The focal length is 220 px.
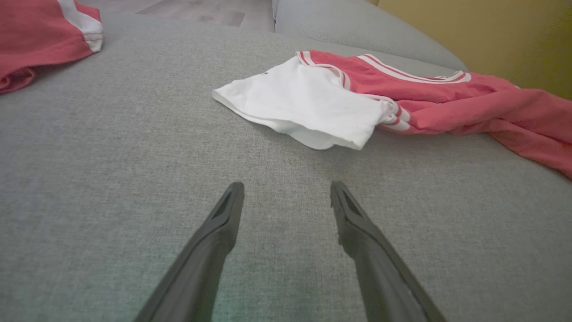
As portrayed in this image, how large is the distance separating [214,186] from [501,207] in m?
0.214

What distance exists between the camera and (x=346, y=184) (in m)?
0.149

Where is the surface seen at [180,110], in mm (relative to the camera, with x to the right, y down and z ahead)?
(-81, -46, 165)

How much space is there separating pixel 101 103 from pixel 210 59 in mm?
113

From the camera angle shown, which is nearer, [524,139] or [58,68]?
[58,68]

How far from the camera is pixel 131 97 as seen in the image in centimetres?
16.5

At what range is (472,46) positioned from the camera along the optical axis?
687 mm

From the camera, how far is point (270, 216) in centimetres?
12.7

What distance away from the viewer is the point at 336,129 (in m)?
0.140

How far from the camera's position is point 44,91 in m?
0.155

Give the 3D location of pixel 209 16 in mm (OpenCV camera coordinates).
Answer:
(-607, -1220, 1684)

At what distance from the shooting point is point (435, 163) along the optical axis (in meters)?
0.177

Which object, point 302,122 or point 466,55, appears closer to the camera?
point 302,122

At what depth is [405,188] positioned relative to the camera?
0.511 feet

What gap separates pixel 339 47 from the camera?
0.348 m

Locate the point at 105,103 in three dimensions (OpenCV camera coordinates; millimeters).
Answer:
(-134, -50, 157)

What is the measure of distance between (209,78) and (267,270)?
173mm

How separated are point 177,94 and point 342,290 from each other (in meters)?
0.183

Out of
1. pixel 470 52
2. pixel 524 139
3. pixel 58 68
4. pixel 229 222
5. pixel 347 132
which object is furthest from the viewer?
pixel 470 52

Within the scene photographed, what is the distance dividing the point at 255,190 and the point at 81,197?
9.4 cm

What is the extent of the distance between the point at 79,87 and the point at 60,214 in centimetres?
11.4

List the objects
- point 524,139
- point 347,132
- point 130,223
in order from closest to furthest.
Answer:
point 130,223
point 347,132
point 524,139
